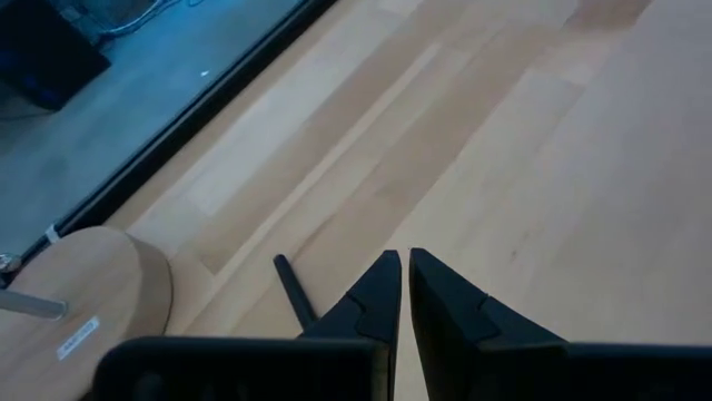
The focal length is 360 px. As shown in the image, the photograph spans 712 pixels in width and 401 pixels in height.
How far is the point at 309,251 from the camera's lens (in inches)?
10.88

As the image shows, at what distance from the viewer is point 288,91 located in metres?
0.372

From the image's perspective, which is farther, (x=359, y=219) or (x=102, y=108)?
(x=102, y=108)

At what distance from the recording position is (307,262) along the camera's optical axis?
272mm

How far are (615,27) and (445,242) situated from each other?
0.245 m

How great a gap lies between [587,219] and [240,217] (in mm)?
262

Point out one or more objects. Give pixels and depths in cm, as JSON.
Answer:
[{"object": "dark handle", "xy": [290, 292], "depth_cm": 26.0}]

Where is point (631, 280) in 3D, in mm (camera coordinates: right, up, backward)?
(161, -45, -211)

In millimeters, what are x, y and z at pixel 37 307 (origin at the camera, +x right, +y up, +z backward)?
(-231, -74, -256)

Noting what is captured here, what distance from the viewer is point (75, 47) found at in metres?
2.440

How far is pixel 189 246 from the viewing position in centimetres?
30.9

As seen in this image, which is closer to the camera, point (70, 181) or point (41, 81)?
point (70, 181)

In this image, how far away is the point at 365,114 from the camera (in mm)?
330

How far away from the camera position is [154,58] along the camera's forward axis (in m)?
2.429

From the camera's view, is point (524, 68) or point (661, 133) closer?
point (661, 133)

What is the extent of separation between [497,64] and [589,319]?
222mm

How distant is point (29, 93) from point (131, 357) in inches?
128.55

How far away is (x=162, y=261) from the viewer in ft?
0.990
